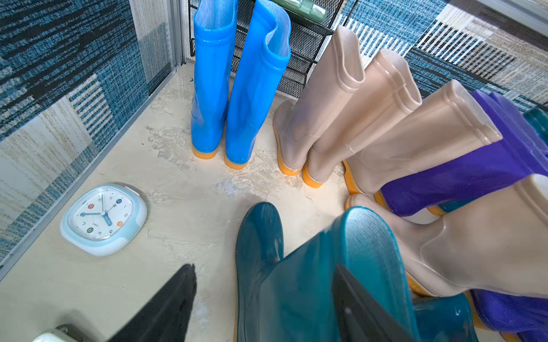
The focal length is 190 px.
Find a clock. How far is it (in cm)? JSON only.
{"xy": [103, 220], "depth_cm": 29.6}
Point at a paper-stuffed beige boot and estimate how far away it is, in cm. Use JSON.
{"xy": [303, 119], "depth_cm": 35.9}
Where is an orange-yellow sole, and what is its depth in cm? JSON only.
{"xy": [288, 171], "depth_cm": 46.7}
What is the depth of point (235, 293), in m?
0.318
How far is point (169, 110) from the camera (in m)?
0.486
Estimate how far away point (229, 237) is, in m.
0.361
